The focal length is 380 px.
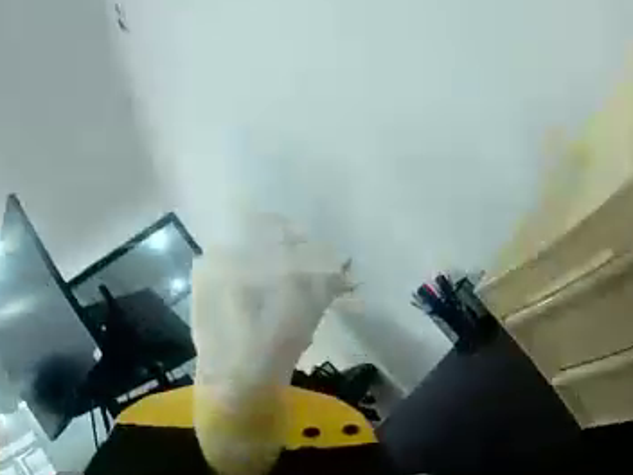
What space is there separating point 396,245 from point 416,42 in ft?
1.434

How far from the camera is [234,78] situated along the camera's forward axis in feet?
2.853

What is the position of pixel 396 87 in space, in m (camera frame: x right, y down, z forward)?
(0.126, -0.220, 0.530)

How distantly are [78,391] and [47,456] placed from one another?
2.278m

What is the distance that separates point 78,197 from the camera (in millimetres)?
1874

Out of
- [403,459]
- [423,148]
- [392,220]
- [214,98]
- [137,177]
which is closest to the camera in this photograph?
[403,459]

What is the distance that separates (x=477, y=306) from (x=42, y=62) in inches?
67.95

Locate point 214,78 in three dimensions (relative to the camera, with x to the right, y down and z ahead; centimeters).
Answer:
(-26.8, -43.6, 94.7)

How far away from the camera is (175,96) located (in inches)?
49.10

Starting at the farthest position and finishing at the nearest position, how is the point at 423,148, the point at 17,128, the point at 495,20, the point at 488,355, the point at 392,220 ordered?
1. the point at 17,128
2. the point at 392,220
3. the point at 423,148
4. the point at 488,355
5. the point at 495,20

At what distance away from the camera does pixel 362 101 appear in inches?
23.88

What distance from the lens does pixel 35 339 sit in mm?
591

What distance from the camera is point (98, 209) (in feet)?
6.774

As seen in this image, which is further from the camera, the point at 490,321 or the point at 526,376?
the point at 490,321

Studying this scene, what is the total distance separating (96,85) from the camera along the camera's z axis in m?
1.469

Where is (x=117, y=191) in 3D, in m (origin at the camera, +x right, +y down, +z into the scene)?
(-1.215, -0.276, 2.099)

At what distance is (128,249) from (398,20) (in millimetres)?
2537

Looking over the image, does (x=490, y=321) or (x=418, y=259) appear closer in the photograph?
(x=490, y=321)

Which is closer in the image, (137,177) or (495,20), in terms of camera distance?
(495,20)

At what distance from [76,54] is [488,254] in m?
1.687

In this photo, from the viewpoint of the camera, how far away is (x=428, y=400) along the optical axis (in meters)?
0.538

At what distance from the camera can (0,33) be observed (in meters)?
0.909

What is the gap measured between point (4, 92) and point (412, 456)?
70.53 inches
